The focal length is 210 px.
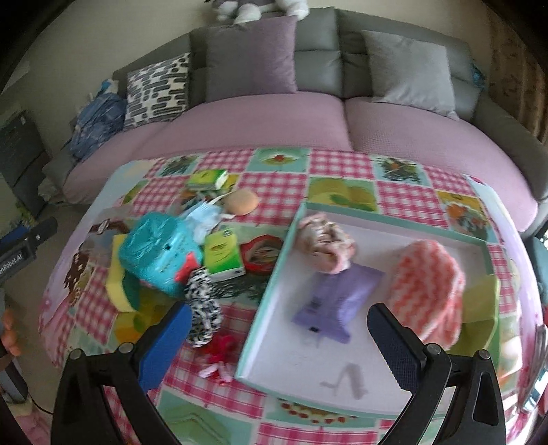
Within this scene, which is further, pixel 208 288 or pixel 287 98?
pixel 287 98

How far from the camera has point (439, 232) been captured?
224mm

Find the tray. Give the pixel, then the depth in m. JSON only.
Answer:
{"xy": [271, 291], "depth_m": 0.219}

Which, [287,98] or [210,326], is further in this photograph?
[287,98]

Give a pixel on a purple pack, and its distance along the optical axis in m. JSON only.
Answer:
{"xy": [337, 301], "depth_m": 0.193}

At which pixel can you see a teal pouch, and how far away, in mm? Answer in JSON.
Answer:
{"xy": [159, 252], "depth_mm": 188}

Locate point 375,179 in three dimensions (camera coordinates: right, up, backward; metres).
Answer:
(0.174, 0.111, -0.336)

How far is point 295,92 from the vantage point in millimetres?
699

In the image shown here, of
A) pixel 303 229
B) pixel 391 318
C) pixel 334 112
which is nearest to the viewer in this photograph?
pixel 391 318

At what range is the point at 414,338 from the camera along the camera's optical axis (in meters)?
0.068

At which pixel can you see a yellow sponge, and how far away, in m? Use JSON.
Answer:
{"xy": [116, 291], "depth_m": 0.190}

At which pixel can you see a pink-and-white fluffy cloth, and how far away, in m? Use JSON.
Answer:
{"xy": [428, 284], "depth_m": 0.169}

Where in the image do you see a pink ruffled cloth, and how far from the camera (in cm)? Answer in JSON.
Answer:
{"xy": [325, 243], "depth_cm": 22.8}

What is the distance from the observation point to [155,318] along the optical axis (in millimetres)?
233

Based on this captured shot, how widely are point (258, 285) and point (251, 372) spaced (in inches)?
4.12

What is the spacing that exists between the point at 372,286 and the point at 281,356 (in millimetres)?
121

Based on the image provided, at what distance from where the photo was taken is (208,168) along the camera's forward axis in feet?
1.356

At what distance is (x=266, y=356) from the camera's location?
0.197 meters

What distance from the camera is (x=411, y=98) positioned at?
0.537m

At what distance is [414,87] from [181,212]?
88.3 cm

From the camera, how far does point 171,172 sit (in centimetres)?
43.2

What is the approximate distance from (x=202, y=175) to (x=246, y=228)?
0.150 meters

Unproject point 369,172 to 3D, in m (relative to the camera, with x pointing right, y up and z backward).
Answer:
(0.170, 0.127, -0.348)
